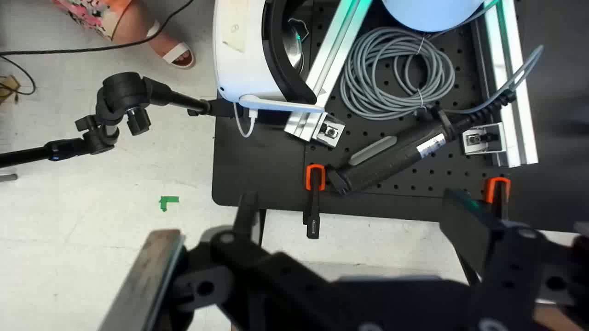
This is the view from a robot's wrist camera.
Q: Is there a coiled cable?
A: Yes, a grey cable lies coiled on the table.
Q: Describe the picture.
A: Seen from above, a black table with holes in it holds a coiled grey cable, a dark cylindrical tool, metal rails and a white device, with orange-tipped clamps at its edge and a person's foot on the pale floor nearby.
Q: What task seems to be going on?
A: Unclear, perhaps setting up or handling a corded tool.
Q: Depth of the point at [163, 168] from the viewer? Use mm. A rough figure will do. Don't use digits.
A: one thousand three hundred seventy-one millimetres
